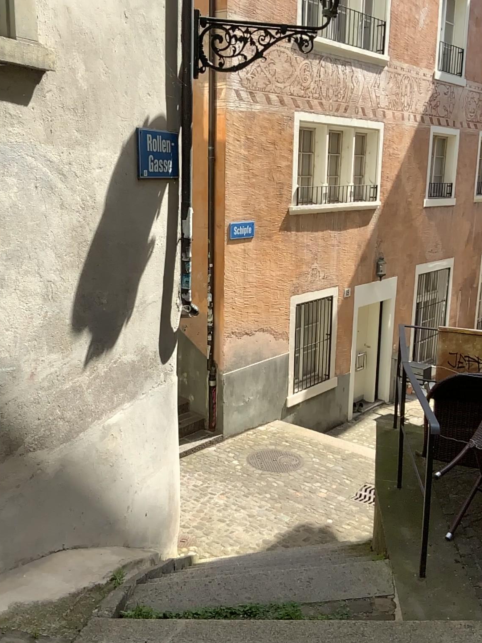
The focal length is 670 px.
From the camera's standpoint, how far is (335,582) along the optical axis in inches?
141

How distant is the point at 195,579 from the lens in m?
3.77

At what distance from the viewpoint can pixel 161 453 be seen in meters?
4.85

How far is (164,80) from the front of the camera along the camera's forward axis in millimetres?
4323

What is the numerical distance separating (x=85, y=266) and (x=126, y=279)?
0.41 metres

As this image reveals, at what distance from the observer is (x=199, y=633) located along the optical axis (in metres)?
2.99

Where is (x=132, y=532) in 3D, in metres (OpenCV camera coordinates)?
(-0.72, 1.41, 4.52)

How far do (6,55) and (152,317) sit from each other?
207cm

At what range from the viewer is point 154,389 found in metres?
4.71

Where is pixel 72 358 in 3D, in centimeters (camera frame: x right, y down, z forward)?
(-95, 21, 378)

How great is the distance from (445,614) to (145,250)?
2678 mm

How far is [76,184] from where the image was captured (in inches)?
142

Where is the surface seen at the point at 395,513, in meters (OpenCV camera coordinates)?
(1.00, 1.25, 4.39)

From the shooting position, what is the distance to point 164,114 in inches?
171

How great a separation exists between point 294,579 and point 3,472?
64.2 inches

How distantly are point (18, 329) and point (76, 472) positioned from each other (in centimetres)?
105

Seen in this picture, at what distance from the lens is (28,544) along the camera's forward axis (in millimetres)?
3615
